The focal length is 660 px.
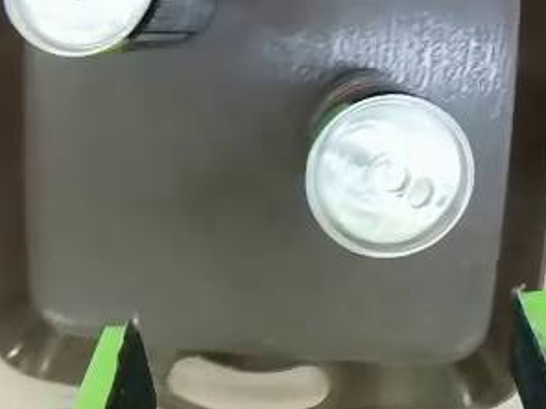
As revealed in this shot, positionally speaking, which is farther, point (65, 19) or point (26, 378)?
point (26, 378)

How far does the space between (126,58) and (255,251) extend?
0.118 m

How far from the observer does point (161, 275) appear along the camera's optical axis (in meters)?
0.349

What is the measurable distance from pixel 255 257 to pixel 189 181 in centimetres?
5.1

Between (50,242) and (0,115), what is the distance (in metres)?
0.074

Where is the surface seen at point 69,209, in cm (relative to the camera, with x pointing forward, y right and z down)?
(34.4, -10.9, 0.4)

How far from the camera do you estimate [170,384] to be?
1.160 ft

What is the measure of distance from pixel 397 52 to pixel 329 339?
154 millimetres

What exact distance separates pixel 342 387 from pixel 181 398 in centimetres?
8.5

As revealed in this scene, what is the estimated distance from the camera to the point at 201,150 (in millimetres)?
329

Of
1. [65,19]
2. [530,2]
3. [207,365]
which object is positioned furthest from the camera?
[207,365]

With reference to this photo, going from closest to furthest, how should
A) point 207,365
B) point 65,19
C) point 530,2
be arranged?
point 65,19 → point 530,2 → point 207,365

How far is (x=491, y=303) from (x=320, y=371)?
3.89 inches

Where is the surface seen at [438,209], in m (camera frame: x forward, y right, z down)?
(0.206, 0.052, 0.002)

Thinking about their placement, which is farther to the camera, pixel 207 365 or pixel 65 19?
pixel 207 365

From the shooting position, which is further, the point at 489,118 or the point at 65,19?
the point at 489,118

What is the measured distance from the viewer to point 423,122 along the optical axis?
199mm

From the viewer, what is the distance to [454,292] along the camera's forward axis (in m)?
0.338

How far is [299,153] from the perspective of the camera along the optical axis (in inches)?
12.79

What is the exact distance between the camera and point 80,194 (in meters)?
0.341

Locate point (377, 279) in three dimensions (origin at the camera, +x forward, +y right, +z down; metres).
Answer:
(0.339, 0.053, 0.039)

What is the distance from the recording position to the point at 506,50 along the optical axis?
302 mm

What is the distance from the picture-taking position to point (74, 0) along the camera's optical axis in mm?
199
